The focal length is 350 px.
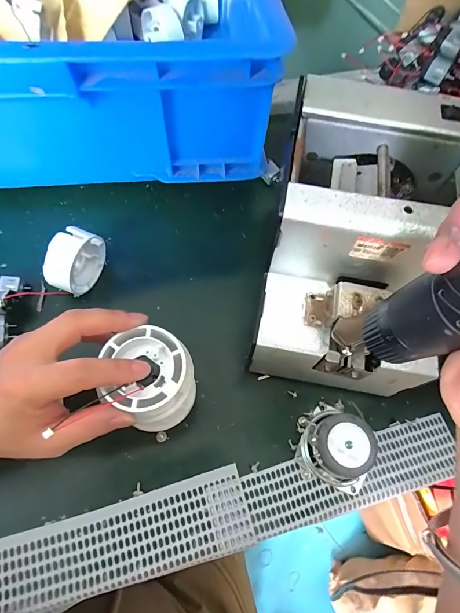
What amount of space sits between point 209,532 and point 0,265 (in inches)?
11.56

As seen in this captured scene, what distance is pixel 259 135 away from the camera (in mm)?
302

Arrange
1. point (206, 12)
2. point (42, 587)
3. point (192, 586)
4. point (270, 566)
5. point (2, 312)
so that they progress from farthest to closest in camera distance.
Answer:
point (270, 566)
point (206, 12)
point (192, 586)
point (2, 312)
point (42, 587)

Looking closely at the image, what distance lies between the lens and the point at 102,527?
0.246 metres

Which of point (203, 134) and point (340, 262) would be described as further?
point (203, 134)

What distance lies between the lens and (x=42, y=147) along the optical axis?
0.310 m

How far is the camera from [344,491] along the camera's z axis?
0.866ft

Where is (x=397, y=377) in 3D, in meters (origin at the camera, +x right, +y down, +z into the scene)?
(0.119, 0.050, 0.242)

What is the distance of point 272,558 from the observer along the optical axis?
0.831m

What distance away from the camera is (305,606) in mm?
779

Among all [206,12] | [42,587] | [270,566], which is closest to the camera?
[42,587]

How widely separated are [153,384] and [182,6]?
1.469ft

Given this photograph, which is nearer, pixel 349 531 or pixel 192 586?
pixel 192 586

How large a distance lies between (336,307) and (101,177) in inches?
10.08

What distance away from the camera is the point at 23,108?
0.262 metres

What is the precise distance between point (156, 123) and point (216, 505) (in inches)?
11.90

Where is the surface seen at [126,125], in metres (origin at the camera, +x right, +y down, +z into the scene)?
(-0.084, -0.147, 0.283)

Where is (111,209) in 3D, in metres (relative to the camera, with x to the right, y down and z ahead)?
(-0.121, -0.099, 0.356)

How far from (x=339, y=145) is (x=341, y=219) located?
79 millimetres

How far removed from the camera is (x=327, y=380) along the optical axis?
0.283 meters

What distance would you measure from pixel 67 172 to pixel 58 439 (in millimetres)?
251

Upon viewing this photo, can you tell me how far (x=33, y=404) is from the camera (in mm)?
192

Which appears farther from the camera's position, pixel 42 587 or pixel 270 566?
pixel 270 566
